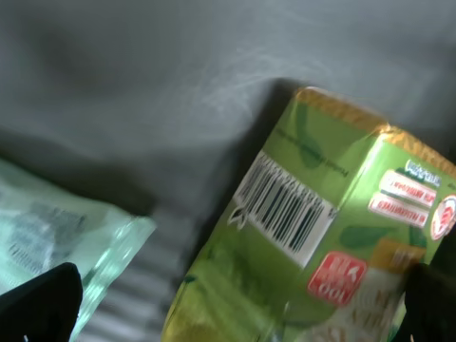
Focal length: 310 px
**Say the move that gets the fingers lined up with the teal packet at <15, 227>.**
left: 0.072 m and up: 0.012 m

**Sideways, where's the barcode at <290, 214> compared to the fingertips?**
right: 0.015 m

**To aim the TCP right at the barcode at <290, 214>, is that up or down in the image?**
up

